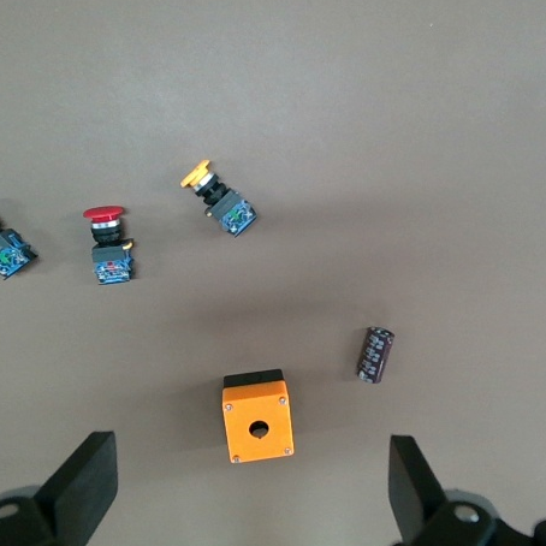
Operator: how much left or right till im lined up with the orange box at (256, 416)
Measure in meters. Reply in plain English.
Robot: Measured sideways from the fingers, the position of the orange box is 0.020 metres to the left.
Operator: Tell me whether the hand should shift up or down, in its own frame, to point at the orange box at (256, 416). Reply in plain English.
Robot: In the gripper's frame, the vertical direction toward the orange box at (256, 416) is down.
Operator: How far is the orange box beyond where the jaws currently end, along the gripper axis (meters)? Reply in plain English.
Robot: To be level with the orange box, the gripper must still advance 0.333 metres.
